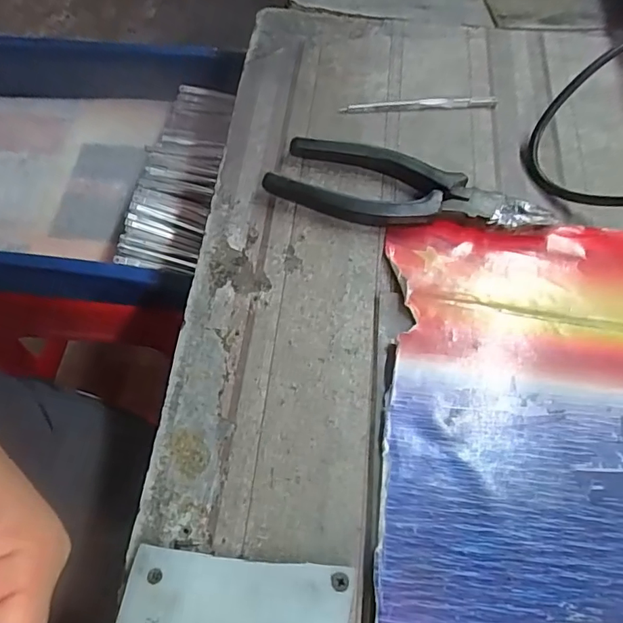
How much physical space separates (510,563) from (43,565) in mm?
192

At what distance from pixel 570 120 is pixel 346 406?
260mm

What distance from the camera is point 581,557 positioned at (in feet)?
0.755

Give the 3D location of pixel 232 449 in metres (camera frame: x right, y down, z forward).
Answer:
(-0.038, 0.067, 0.243)

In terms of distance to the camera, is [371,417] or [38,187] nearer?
[371,417]

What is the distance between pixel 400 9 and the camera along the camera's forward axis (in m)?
0.409

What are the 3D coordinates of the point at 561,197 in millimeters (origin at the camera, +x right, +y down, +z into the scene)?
(153, -70, 324)

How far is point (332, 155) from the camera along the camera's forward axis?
32.5 cm

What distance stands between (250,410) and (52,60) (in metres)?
0.491

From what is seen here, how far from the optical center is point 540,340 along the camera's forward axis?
0.278m

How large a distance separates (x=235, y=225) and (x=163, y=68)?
319 mm

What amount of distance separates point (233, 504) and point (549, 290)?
0.680 feet

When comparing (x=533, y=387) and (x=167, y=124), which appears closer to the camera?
(x=533, y=387)

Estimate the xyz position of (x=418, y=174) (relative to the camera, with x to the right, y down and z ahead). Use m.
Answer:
(0.065, -0.084, 0.319)

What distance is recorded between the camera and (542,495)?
24.2 centimetres

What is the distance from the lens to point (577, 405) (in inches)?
10.41

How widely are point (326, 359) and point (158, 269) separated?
0.651 feet

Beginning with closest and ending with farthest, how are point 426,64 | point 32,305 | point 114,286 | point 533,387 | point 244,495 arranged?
point 244,495, point 533,387, point 426,64, point 114,286, point 32,305

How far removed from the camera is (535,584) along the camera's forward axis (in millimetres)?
224

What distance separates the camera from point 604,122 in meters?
0.364

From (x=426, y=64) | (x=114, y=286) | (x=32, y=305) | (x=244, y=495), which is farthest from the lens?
(x=32, y=305)

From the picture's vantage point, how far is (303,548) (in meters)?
0.225

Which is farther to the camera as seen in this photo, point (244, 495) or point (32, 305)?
point (32, 305)
